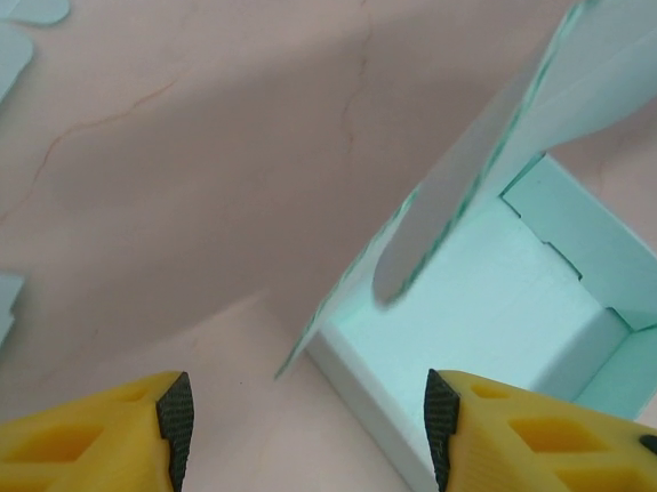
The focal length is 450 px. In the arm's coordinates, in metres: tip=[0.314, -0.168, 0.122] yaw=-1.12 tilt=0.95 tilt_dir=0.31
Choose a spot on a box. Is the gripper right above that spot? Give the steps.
Box: pixel (507, 296)
Going straight down, the gripper lands at: (263, 429)
Error right in the image: about 0.125 m
Error up in the image: about 0.064 m
Image right, in the arm's axes = (cos(yaw), sin(yaw)) = (cos(-1.12), sin(-1.12)) = (0.436, -0.900)
Image up, in the arm's axes = (-sin(yaw), cos(yaw)) = (0.900, 0.436)
Move = error right * image right + error up * image up = 0.125 * (0.436, -0.900) + 0.064 * (0.900, 0.436) = (0.112, -0.085) m
Target = tip + move = (0.314, -0.168) + (0.112, -0.085) = (0.426, -0.253) m
Distance to move = sqrt(0.112^2 + (-0.085)^2) = 0.141 m
Lined up (within 0.02 m)? 0.141 >= 0.02, so no
